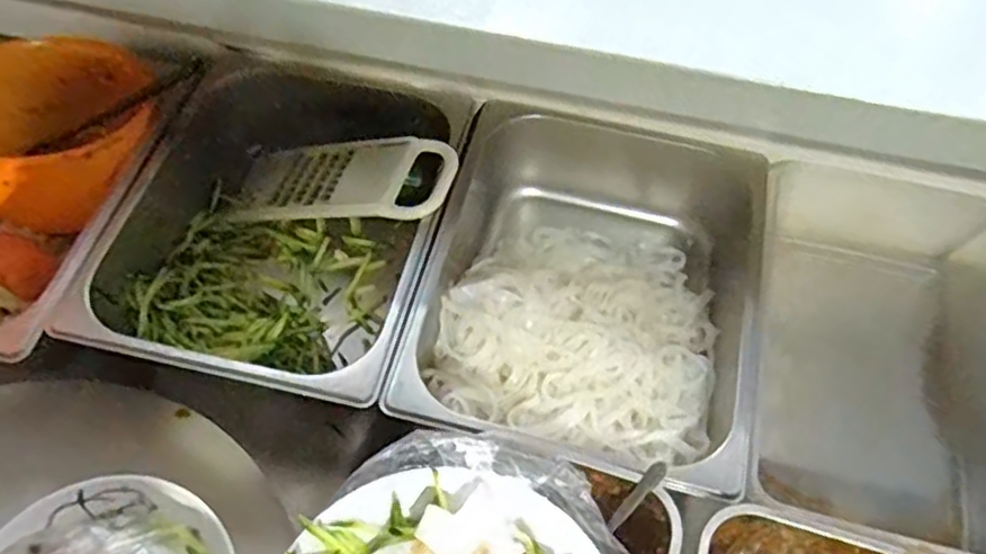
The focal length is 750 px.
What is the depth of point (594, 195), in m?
0.598
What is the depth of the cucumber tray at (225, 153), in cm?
67.6
